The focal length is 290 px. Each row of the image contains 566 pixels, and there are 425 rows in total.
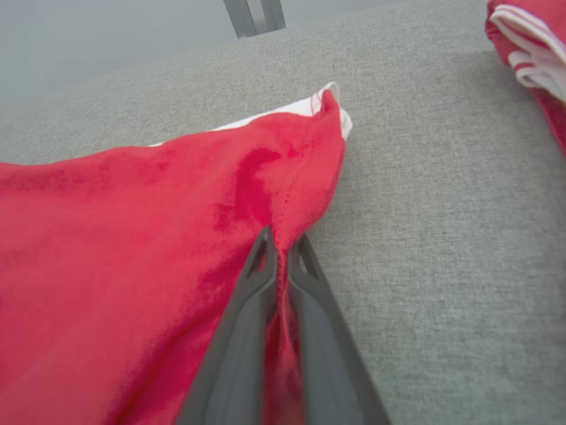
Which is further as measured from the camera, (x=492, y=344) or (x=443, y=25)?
(x=443, y=25)

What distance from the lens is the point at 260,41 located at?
25.7 cm

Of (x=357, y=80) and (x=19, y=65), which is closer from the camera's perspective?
(x=357, y=80)

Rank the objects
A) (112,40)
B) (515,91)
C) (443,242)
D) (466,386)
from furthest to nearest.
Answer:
(112,40) > (515,91) > (443,242) > (466,386)

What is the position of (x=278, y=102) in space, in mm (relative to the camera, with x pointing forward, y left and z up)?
(183, 3, 69)

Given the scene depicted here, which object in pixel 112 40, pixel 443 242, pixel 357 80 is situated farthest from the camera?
pixel 112 40

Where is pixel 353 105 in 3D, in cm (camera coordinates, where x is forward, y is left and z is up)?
(16.6, -4.0, 6.1)

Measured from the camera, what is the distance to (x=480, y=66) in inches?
6.31

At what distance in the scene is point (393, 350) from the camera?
98 mm

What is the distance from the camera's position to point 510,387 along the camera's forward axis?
3.43 inches

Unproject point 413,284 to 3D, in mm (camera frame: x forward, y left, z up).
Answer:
(107, -48, -26)

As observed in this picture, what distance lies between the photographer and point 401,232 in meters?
0.119

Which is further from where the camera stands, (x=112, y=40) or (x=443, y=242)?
(x=112, y=40)

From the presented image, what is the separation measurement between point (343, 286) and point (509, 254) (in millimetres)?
60

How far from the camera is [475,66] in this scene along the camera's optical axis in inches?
6.36

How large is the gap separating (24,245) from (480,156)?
0.217 meters

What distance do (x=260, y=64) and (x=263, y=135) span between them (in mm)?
123

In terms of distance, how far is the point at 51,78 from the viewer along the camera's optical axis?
24.57 inches

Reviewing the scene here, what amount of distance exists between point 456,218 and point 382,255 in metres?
0.033

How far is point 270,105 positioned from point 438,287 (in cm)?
13.7

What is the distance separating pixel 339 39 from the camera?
0.217 meters

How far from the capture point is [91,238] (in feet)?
0.425

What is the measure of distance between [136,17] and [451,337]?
0.667 meters
